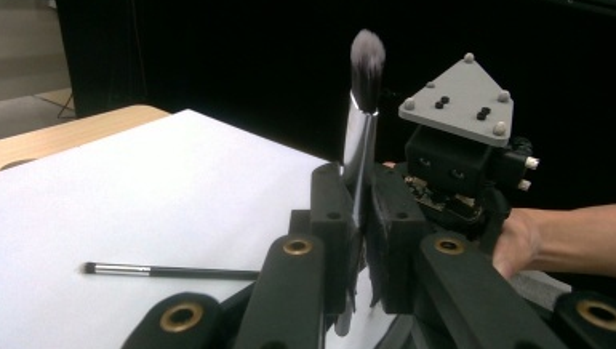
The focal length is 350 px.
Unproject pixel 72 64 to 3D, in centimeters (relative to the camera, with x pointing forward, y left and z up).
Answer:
(118.9, 79.3, 37.1)

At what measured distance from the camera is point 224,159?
48.4 centimetres

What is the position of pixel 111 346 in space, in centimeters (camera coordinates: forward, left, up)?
(23.8, 13.2, -11.5)

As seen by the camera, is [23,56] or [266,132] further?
[23,56]

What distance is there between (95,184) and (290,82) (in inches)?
32.14

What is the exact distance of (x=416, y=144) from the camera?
0.20 metres

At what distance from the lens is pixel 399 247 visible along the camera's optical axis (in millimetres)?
76

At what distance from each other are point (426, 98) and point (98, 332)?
0.27 m

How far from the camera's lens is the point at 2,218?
12.40 inches

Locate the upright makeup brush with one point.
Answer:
(364, 114)

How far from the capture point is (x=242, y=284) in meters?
0.30

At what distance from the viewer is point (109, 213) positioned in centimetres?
34.7

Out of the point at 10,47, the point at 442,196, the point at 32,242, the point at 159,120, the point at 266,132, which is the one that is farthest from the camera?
the point at 10,47

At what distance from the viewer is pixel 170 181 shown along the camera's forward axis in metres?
0.41

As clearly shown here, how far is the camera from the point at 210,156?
0.48 metres

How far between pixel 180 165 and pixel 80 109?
109.8cm

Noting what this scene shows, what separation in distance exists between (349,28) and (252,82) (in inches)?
15.14

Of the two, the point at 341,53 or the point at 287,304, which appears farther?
the point at 341,53
